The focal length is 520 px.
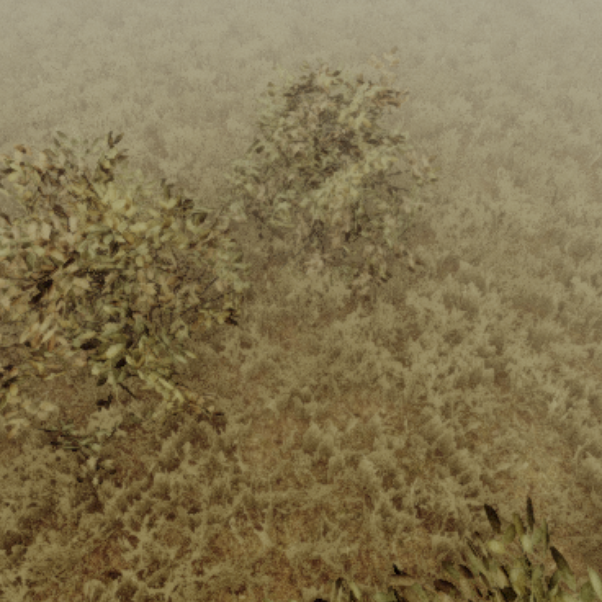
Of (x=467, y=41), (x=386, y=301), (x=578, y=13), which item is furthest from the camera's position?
(x=578, y=13)

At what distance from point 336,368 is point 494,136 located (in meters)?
5.36

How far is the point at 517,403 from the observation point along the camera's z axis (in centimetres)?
576

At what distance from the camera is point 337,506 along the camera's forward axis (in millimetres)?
5037

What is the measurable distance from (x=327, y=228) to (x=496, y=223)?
2.27 metres

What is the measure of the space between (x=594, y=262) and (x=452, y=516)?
363cm

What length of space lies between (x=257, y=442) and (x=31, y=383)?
246cm

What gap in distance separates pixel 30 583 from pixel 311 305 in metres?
3.60

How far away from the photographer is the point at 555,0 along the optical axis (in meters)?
11.5

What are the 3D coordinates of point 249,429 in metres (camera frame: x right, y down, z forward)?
(-0.53, 1.23, 5.30)

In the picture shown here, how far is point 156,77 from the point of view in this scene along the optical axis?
29.9 ft

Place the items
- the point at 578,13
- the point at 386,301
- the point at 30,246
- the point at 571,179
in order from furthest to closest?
1. the point at 578,13
2. the point at 571,179
3. the point at 386,301
4. the point at 30,246

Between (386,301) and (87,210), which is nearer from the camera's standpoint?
(87,210)

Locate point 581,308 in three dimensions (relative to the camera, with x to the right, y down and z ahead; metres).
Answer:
(3.23, 0.04, 6.40)

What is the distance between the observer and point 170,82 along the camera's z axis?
9.14 meters

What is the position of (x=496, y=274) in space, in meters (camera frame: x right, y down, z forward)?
(2.32, -0.36, 6.49)

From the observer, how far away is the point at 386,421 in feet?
18.2

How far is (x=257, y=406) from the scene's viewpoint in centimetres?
557

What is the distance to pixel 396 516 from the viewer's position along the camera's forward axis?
4765 mm

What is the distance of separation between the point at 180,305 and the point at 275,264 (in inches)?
85.3

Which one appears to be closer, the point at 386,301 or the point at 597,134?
the point at 386,301

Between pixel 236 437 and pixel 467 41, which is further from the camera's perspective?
pixel 467 41

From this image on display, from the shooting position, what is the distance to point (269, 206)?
6114 millimetres
